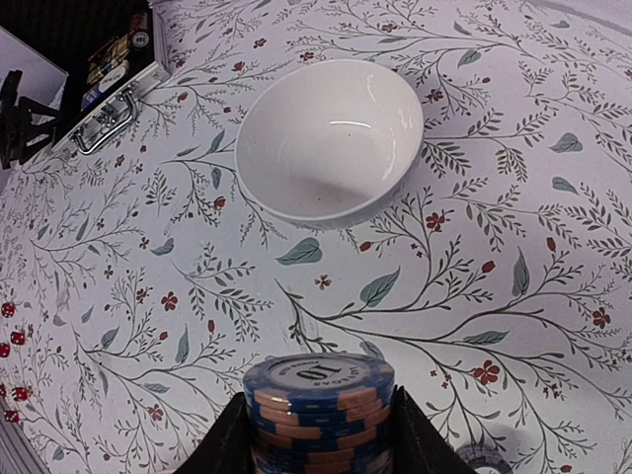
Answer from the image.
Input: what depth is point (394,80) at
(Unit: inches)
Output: 7.6
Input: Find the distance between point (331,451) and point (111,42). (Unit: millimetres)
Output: 611
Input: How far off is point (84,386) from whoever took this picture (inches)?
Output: 10.1
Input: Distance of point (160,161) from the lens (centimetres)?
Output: 31.7
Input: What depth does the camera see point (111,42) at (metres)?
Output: 0.417
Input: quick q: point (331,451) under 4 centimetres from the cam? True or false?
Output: False.
